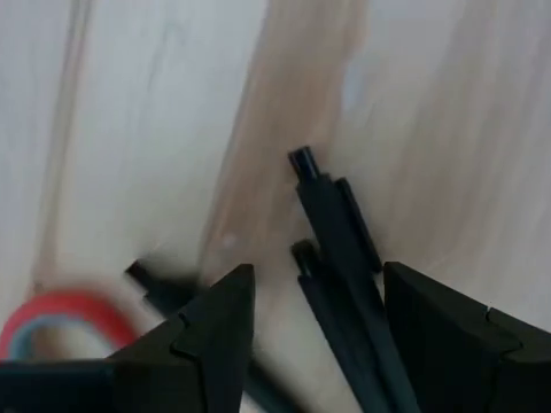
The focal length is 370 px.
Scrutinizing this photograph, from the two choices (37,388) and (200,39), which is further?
(200,39)

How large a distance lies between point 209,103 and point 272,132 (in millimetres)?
19

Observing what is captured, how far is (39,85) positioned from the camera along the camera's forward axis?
101 millimetres

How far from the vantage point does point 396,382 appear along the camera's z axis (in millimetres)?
109

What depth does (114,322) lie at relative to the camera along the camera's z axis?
0.370 feet

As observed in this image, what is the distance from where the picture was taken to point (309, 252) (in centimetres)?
10.6

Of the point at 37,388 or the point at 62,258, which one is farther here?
the point at 62,258

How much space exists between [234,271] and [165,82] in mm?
54

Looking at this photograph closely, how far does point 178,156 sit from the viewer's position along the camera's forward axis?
0.10 metres

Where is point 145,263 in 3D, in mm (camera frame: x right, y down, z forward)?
(-39, 17, 111)

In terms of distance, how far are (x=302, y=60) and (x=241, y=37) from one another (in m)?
0.02

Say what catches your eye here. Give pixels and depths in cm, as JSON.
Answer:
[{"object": "scissors", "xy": [67, 321], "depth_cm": 11.1}]

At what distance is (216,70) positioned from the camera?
0.323 ft

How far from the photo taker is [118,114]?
10.2cm

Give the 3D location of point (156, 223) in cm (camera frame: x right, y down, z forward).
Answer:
(-3.4, 0.5, 10.8)

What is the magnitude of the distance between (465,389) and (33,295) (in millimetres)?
120

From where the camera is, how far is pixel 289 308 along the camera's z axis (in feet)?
0.37

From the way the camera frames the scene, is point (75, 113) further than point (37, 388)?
Yes
